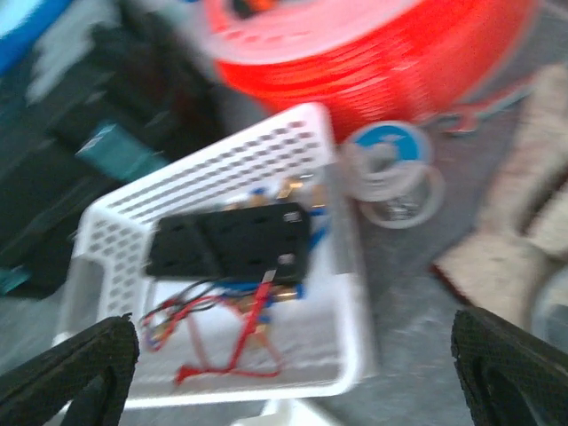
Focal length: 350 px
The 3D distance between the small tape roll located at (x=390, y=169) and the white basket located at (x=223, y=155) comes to 16cm.
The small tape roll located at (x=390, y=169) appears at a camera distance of 24cm.
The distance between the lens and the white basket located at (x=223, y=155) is 32cm.
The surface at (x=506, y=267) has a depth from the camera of 22cm.
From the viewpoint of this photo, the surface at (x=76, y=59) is 30cm away.
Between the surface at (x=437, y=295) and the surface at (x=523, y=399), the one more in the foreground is the surface at (x=523, y=399).
